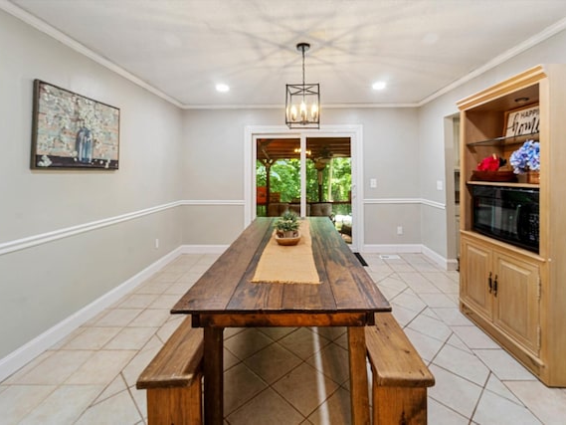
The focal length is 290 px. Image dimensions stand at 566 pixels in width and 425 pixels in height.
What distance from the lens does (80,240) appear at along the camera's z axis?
2.57 metres

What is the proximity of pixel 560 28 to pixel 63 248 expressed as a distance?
4142 mm

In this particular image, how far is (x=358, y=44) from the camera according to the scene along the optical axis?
2448 millimetres

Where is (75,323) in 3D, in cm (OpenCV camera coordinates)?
(-171, 92, 248)

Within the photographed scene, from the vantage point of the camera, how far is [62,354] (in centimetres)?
213

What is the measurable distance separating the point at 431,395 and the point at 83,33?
3491 mm

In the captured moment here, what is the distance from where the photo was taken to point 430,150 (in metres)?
4.12

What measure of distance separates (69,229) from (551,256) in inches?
134

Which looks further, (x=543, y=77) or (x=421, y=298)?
(x=421, y=298)

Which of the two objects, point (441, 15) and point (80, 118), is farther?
point (80, 118)

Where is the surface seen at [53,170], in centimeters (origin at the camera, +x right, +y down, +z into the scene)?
(-173, -32, 228)

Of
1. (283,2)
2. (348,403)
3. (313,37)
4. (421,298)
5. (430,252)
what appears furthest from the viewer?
(430,252)

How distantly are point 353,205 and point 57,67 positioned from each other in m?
3.87

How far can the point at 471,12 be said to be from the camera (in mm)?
1983

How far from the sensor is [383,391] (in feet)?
3.99

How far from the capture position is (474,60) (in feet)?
9.16

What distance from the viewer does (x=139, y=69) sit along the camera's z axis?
3101 millimetres

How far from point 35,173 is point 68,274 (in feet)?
2.74

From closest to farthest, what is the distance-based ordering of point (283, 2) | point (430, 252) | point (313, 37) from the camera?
point (283, 2) < point (313, 37) < point (430, 252)

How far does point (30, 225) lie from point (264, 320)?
1.95 metres

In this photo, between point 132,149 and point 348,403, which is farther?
point 132,149

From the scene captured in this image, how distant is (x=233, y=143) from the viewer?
184 inches

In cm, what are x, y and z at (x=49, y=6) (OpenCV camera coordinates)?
(-153, -135, 198)
